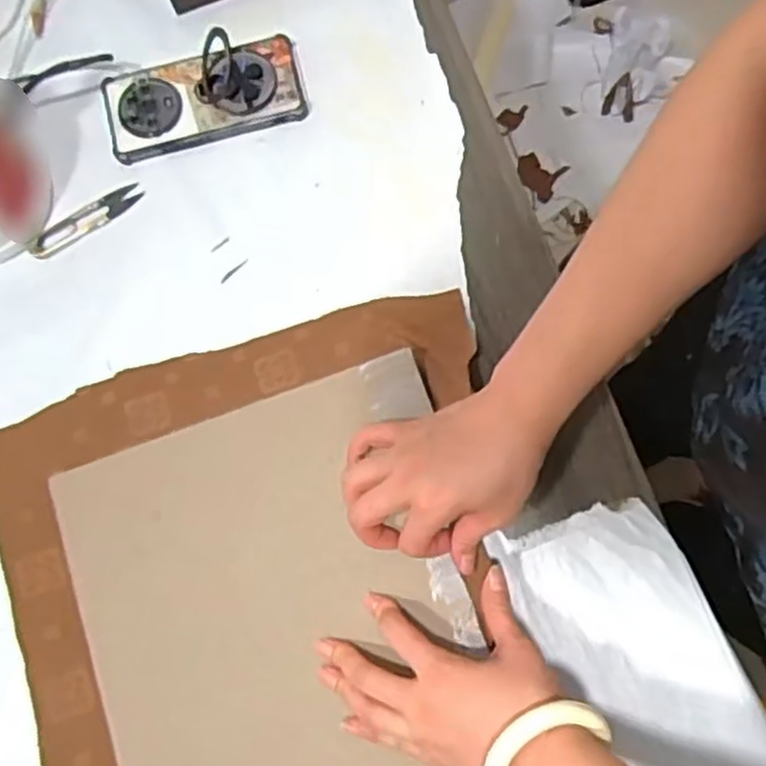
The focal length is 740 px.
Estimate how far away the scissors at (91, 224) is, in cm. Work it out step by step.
Opposite edges: (31, 255), (142, 189)
True span across the view ~ 11.3 cm
Apparent span = sqrt((142 - 31)**2 + (255 - 189)**2) = 129 px
Depth = focal length * true span / apparent span = 740 * 11.3 / 129 = 64.8 cm
